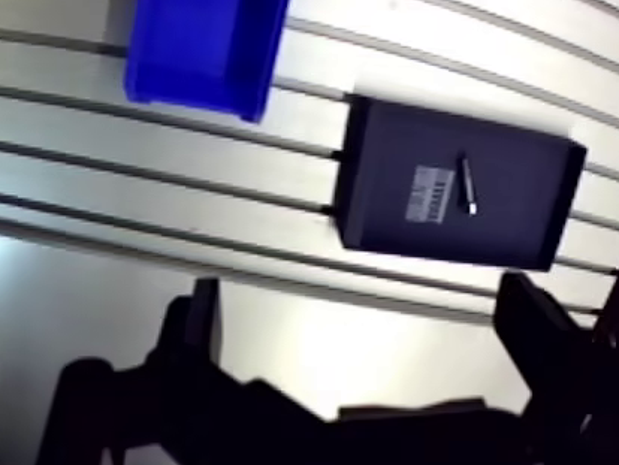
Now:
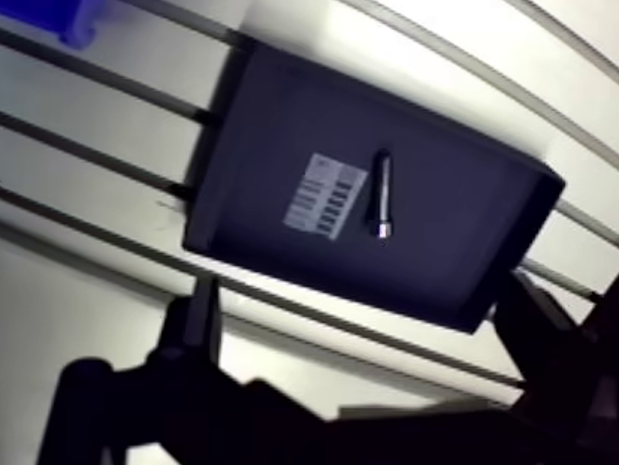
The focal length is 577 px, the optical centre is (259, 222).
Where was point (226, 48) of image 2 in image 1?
[347, 106]
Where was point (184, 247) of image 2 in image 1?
[345, 248]
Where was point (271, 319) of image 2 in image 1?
[406, 292]
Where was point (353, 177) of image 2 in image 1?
[445, 176]
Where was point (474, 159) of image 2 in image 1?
[522, 146]
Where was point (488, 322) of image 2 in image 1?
[555, 263]
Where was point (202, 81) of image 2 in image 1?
[335, 131]
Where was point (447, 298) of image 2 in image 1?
[526, 250]
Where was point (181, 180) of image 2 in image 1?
[330, 202]
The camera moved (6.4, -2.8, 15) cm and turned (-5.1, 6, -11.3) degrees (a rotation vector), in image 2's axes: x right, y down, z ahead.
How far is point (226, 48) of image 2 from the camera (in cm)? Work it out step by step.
In image 1: (347, 106)
Lens distortion: too large to triangulate
Estimated depth ≈ 31.2 cm
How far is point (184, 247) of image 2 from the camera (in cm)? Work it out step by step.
In image 1: (345, 248)
Lens distortion: small
Corrected for the turn = (345, 248) rotated by (5.1, -6, 11.3) degrees = (283, 207)
Parallax in x = 283 - 184 = 99 px
Pixels from centre = 283 - 259 = 24 px
Depth = (focal length * move right - pixels from centre * move ahead) / parallax = (577 * 6.4 - 24 * 15) / 99 = (3692.8 - 360) / 99 = 3332.8 / 99 = 33.7 cm
